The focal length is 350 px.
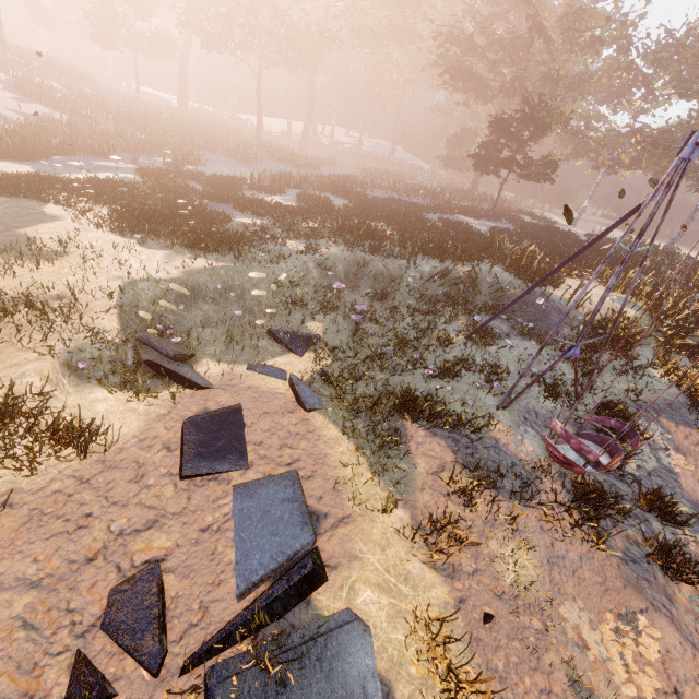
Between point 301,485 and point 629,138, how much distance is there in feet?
168

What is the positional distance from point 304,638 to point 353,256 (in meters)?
12.9

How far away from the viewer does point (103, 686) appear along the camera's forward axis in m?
3.42

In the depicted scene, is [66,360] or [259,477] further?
[66,360]

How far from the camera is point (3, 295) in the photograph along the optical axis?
7762mm

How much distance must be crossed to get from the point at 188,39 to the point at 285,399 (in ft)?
201

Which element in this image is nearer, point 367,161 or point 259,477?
point 259,477

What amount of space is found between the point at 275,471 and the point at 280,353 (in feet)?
12.5

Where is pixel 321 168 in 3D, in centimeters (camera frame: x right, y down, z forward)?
(-366, -2376, 4594)

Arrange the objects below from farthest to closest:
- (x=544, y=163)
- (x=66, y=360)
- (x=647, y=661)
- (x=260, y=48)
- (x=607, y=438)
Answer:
1. (x=260, y=48)
2. (x=544, y=163)
3. (x=607, y=438)
4. (x=66, y=360)
5. (x=647, y=661)

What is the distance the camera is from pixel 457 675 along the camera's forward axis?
401 cm

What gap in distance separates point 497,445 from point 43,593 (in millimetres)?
7752

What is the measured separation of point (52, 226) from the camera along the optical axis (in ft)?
39.7

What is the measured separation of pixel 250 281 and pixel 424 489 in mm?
7766

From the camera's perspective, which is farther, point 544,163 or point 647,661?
point 544,163

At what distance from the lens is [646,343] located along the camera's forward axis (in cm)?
1343

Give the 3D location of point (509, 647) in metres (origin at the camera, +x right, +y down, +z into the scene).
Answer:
(2.13, 3.96, 4.64)

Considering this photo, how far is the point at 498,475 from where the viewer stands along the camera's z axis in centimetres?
673

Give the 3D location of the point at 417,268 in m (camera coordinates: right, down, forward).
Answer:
(2.86, -3.41, 14.66)

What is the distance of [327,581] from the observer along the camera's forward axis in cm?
469

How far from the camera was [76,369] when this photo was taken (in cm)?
714

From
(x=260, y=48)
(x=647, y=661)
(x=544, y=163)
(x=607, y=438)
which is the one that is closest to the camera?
(x=647, y=661)

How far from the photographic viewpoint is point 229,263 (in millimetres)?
11367
